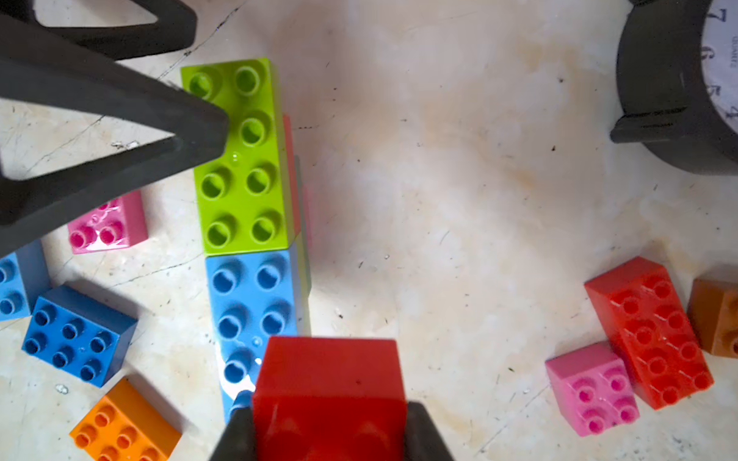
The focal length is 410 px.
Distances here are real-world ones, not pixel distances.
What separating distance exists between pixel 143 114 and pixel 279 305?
0.076 metres

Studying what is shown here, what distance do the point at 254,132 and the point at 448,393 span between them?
17.8 cm

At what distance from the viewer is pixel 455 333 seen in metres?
0.238

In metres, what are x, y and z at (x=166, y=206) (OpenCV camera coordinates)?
(-0.113, -0.013, 0.218)

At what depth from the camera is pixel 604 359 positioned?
0.228m

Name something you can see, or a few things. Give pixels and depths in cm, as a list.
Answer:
- lime block (239, 160): 14.1 cm
- red block (328, 381): 8.5 cm
- blue block (255, 305): 14.7 cm

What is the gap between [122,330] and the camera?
21.2 cm

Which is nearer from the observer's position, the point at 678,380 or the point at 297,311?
the point at 297,311

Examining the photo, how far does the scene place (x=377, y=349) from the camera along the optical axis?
0.095 meters

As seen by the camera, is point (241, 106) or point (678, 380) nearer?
point (241, 106)

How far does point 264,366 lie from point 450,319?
0.164 m

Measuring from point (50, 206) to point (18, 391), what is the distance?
20.0 centimetres

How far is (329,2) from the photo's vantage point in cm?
20.7

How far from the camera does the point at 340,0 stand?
207mm

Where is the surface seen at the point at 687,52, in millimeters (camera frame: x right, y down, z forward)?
(130, -69, 182)

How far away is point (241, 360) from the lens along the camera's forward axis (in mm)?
146

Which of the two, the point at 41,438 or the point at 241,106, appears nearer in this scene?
the point at 241,106

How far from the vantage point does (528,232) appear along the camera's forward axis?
0.232 m
